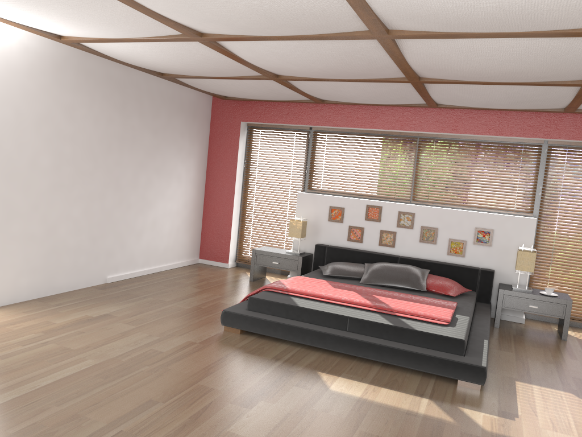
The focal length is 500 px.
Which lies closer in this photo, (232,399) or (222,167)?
(232,399)

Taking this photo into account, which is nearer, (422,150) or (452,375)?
(452,375)

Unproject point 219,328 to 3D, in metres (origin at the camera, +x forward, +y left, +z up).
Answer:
(4.48, 0.64, -0.98)

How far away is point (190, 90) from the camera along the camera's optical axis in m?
6.75

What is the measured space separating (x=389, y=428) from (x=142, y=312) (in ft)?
8.86

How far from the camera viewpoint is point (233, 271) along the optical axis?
7106 millimetres

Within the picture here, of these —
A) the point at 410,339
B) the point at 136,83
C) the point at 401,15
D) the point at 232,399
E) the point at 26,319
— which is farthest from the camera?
the point at 136,83

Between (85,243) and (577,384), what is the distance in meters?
4.76

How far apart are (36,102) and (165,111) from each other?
1.91 meters

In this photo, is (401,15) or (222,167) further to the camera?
(222,167)

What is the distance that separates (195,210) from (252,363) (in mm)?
3833

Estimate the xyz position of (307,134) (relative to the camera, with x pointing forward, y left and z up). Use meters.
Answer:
(6.94, -0.22, 1.15)

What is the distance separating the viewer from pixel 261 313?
441 centimetres

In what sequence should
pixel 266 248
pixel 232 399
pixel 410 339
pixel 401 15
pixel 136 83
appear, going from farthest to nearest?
1. pixel 266 248
2. pixel 136 83
3. pixel 410 339
4. pixel 232 399
5. pixel 401 15

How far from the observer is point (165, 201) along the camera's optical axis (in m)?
6.54

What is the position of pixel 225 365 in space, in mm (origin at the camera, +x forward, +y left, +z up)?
(3663, 473, -1064)

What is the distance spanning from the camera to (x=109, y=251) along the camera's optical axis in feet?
18.7

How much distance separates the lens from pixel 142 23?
350cm

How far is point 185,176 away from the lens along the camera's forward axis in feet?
22.6

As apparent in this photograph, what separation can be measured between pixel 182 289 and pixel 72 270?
119 centimetres

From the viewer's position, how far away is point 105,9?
3.22 metres

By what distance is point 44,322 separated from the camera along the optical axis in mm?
4185

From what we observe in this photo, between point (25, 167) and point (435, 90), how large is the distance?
390cm
